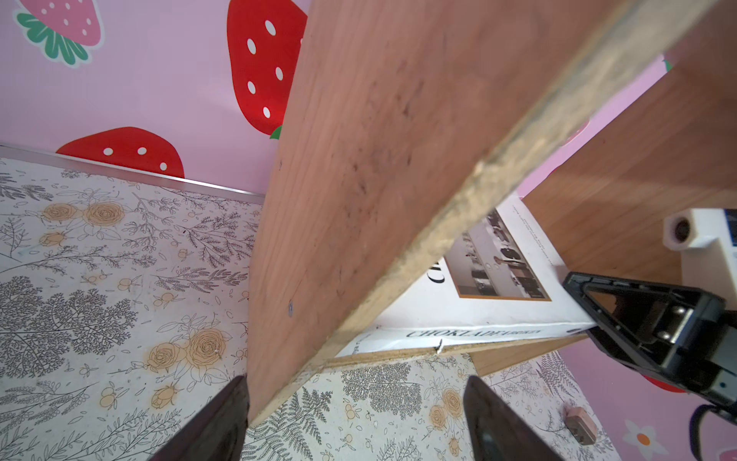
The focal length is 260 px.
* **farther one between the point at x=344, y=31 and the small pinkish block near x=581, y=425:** the small pinkish block near x=581, y=425
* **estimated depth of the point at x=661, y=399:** 50.2 centimetres
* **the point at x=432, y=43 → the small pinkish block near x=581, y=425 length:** 67.6 centimetres
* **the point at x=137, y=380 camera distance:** 26.6 centimetres
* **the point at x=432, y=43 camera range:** 6.3 centimetres
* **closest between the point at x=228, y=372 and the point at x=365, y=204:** the point at x=365, y=204
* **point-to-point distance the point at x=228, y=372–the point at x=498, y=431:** 31.6 centimetres
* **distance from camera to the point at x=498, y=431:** 7.0 centimetres
